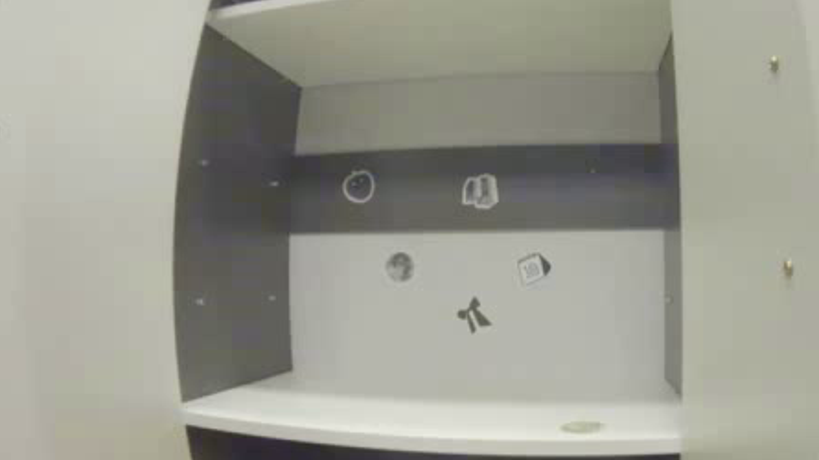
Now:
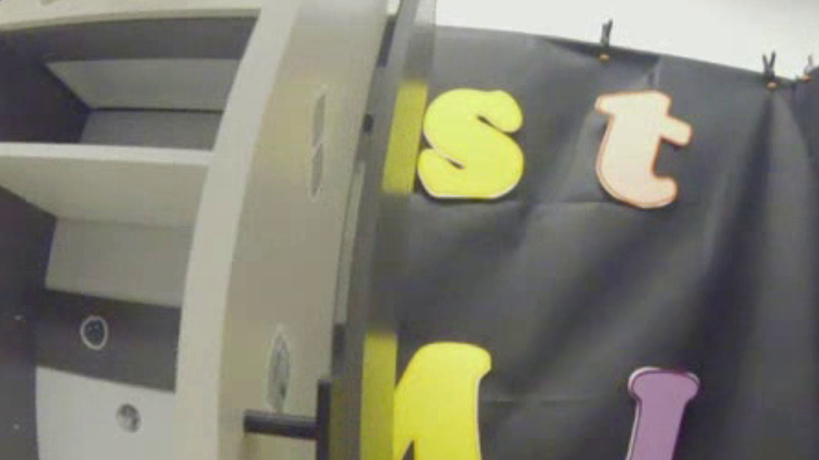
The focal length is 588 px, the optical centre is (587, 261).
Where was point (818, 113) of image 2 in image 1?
out of view
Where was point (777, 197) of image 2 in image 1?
out of view
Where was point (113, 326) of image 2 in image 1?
[380, 177]
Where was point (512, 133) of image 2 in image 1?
out of view
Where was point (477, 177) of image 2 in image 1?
hidden
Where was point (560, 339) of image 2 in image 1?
hidden
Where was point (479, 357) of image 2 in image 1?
hidden
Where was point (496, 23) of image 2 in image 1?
out of view
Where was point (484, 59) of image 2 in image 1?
out of view
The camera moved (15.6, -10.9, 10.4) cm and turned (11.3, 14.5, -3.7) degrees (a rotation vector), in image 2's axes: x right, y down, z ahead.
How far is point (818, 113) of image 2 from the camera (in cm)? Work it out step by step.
In image 1: out of view, so can't triangulate
Depth by eye ≈ 107.8 cm
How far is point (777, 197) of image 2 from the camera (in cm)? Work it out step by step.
In image 1: out of view, so can't triangulate
Depth by eye ≈ 105.2 cm
